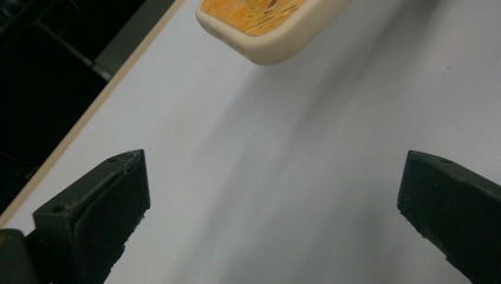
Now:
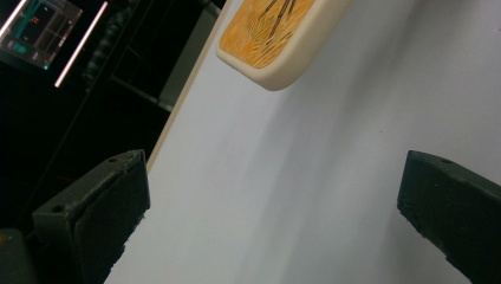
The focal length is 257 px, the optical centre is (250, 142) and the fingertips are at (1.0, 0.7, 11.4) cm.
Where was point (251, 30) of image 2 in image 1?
out of view
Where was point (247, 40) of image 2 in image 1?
[239, 6]
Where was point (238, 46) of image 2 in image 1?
[226, 11]
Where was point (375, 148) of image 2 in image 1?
[332, 151]
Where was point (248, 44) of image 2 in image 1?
[241, 10]
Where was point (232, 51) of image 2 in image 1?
[218, 15]
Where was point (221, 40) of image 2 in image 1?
[204, 3]
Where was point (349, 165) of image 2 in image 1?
[305, 163]
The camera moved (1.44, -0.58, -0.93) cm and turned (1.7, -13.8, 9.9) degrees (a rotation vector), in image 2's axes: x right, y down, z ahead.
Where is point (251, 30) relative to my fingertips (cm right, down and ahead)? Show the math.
In image 1: out of view, so can't triangulate
Estimated depth ≈ 12.3 cm
Right of the camera = (x − centre x) × depth ÷ focal length = (251 − 250) × 12.3 ÷ 257 = 0.0 cm
Down from the camera = (y − centre y) × depth ÷ focal length = (30 − 142) × 12.3 ÷ 257 = -5.4 cm
From the fingertips = (right, down, depth) − fingertips = (0.0, -5.4, 12.3) − (1.0, 0.7, 11.4) = (-1.0, -6.1, 0.9) cm
If I closed now, would that point be between the fingertips? no
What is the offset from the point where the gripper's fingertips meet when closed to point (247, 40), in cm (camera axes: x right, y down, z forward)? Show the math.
In image 1: (239, 6)
Lens distortion: small
Corrected for the turn = (239, 6) rotated by (-1.7, 13.8, -9.9) degrees = (278, 13)
Disparity in x = 278 − 247 = 31 px
Pixels from centre = 278 − 250 = 28 px
Depth = (focal length × move right − pixels from centre × move ahead) ÷ disparity = (257 × 1.44 − 28 × (-0.93)) ÷ 31 = (370.08 − (-26.04)) ÷ 31 = 396.12 ÷ 31 = 12.8 cm
Right of the camera = (x − centre x) × depth ÷ focal length = (247 − 250) × 12.8 ÷ 257 = -0.1 cm
Down from the camera = (y − centre y) × depth ÷ focal length = (40 − 142) × 12.8 ÷ 257 = -5.1 cm
From the fingertips = (right, down, depth) − fingertips = (-0.1, -5.1, 12.8) − (1.0, 0.7, 11.4) = (-1.1, -5.8, 1.4) cm
If I closed now, would that point be between the fingertips? no
